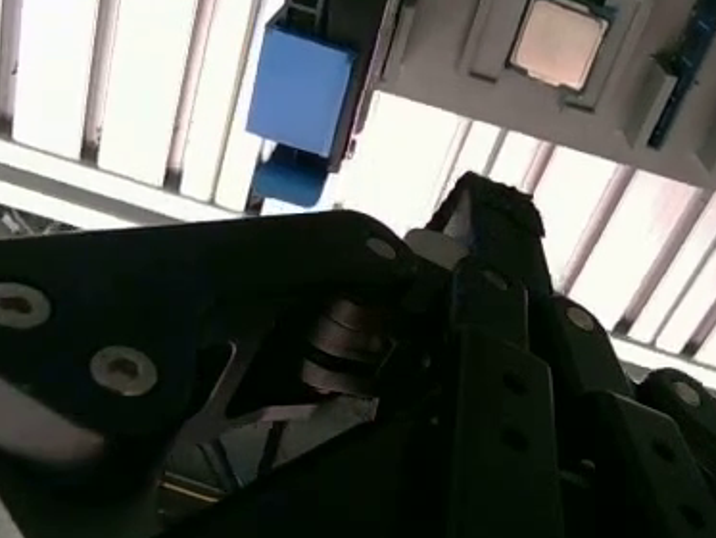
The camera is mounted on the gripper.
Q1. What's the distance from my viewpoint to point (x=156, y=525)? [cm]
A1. 7.4 centimetres

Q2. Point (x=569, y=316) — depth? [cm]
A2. 12.5 centimetres

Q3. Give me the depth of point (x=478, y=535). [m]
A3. 0.068 metres

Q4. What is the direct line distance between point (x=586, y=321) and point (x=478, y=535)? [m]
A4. 0.067 metres

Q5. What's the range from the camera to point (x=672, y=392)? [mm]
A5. 114 millimetres

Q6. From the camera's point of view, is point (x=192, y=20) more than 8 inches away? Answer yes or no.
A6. Yes

